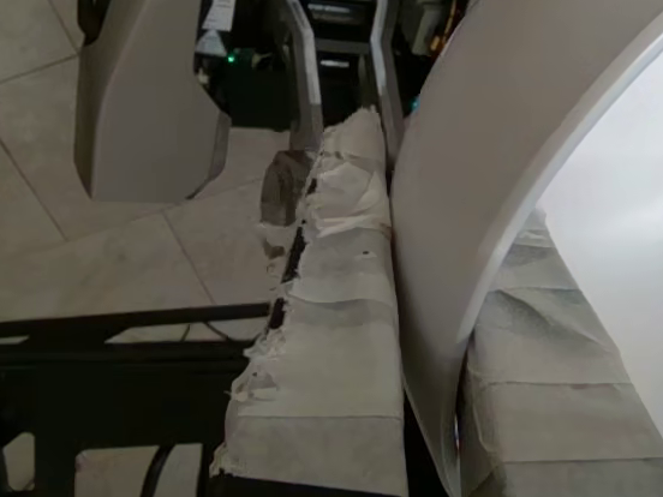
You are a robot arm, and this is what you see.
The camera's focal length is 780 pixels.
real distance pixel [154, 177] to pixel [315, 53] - 29.3 centimetres
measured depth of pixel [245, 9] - 98.5 centimetres
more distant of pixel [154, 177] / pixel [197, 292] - pixel [197, 292]
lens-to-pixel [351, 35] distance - 94.1 centimetres
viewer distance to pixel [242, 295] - 156.1 centimetres
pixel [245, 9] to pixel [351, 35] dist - 14.9 centimetres
